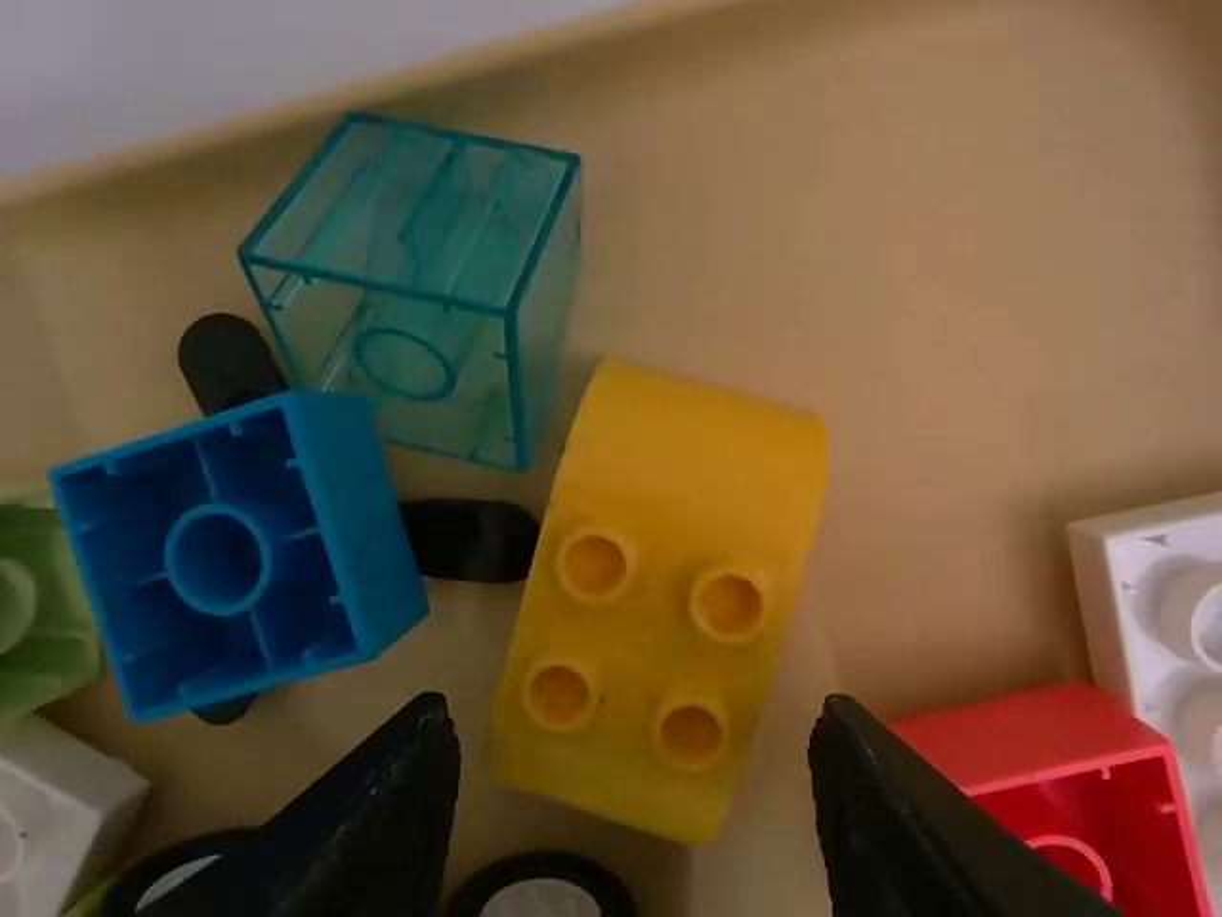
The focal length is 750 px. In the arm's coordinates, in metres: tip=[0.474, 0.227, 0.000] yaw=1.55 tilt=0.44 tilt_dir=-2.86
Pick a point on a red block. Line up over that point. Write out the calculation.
Red block: pixel (1041, 767)
Spot straight below the gripper: (631, 736)
Error right in the picture: about 0.049 m
Error up in the picture: about -0.002 m
Picture right, in the arm's axes = (cos(yaw), sin(yaw)) = (cos(1.55), sin(1.55)) = (0.021, 1.000)
Picture up, in the arm's axes = (-sin(yaw), cos(yaw)) = (-1.000, 0.021)
Move = error right * picture right + error up * picture up = 0.049 * (0.021, 1.000) + (-0.002) * (-1.000, 0.021) = (0.003, 0.049) m
Goal = tip + move = (0.474, 0.227) + (0.003, 0.049) = (0.477, 0.276) m
Distance to move = sqrt(0.003^2 + 0.049^2) = 0.049 m
Lined up already (within 0.02 m)? 0.049 >= 0.02, so no
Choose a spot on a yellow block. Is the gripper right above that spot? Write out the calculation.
Yellow block: pixel (640, 633)
Spot straight below the gripper: (631, 736)
Error right in the picture: about 0.002 m
Error up in the picture: about 0.014 m
Picture right, in the arm's axes = (cos(yaw), sin(yaw)) = (cos(1.55), sin(1.55)) = (0.021, 1.000)
Picture up, in the arm's axes = (-sin(yaw), cos(yaw)) = (-1.000, 0.021)
Move = error right * picture right + error up * picture up = 0.002 * (0.021, 1.000) + 0.014 * (-1.000, 0.021) = (-0.014, 0.002) m
Goal = tip + move = (0.474, 0.227) + (-0.014, 0.002) = (0.460, 0.229) m
Distance to move = sqrt((-0.014)^2 + 0.002^2) = 0.014 m
Lined up (within 0.02 m)? 0.014 < 0.02, so yes
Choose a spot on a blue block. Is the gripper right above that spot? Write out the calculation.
Blue block: pixel (256, 554)
Spot straight below the gripper: (631, 736)
Error right in the picture: about -0.047 m
Error up in the picture: about 0.024 m
Picture right, in the arm's axes = (cos(yaw), sin(yaw)) = (cos(1.55), sin(1.55)) = (0.021, 1.000)
Picture up, in the arm's axes = (-sin(yaw), cos(yaw)) = (-1.000, 0.021)
Move = error right * picture right + error up * picture up = -0.047 * (0.021, 1.000) + 0.024 * (-1.000, 0.021) = (-0.025, -0.046) m
Goal = tip + move = (0.474, 0.227) + (-0.025, -0.046) = (0.449, 0.181) m
Distance to move = sqrt((-0.025)^2 + (-0.046)^2) = 0.052 m
Lined up (within 0.02 m)? 0.052 >= 0.02, so no
